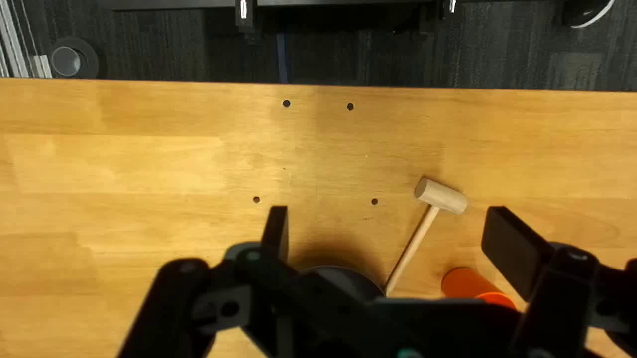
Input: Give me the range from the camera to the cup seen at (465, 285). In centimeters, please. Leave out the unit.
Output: 48.9
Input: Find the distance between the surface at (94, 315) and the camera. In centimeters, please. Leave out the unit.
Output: 53.1
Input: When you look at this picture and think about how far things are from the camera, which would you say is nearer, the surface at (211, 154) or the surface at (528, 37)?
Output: surface at (211, 154)
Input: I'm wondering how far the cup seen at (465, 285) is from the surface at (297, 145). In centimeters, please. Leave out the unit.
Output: 29.1
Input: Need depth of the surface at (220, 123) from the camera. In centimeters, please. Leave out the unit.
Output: 46.1
